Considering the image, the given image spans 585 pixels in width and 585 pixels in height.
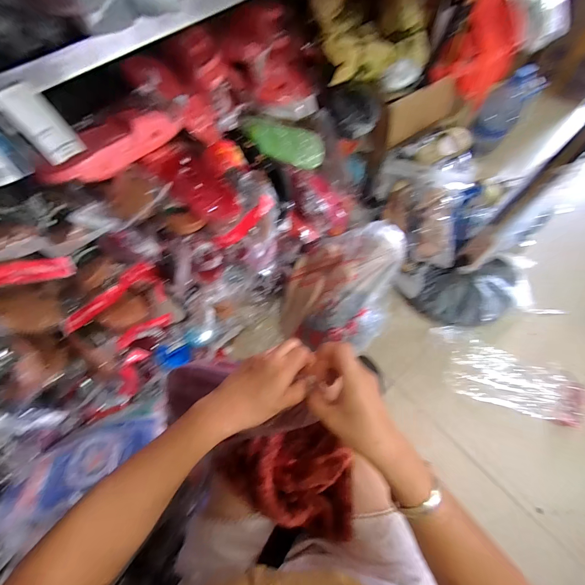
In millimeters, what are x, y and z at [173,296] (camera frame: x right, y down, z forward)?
(-293, 11, 680)

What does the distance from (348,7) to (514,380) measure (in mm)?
1334

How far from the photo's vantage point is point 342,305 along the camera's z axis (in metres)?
0.809

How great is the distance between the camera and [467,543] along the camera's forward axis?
0.268 meters

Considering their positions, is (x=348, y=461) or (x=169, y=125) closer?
(x=348, y=461)

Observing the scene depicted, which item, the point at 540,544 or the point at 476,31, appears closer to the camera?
the point at 540,544

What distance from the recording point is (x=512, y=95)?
3.625 feet

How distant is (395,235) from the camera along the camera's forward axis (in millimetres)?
838

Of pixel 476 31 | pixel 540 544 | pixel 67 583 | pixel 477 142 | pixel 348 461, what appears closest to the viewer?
pixel 67 583

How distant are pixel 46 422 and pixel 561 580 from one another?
4.177 feet

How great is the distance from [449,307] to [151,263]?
2.965 ft

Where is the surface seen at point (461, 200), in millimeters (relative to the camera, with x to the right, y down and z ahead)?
(548, -300, 896)

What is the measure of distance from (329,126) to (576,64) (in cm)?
147.4

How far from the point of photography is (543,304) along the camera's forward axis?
44.78 inches

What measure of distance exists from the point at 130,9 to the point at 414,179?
32.45 inches

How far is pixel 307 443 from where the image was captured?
0.437 m

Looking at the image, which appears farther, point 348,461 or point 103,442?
point 103,442

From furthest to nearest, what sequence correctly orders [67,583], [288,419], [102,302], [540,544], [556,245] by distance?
[556,245], [540,544], [102,302], [288,419], [67,583]

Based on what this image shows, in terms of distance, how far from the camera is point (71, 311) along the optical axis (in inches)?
21.32

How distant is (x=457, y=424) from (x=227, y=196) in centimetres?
93.1

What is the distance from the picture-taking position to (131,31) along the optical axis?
14.66 inches

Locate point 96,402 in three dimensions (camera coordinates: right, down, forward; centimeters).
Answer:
(-49.1, 27.5, 69.0)

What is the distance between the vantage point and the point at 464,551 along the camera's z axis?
266mm
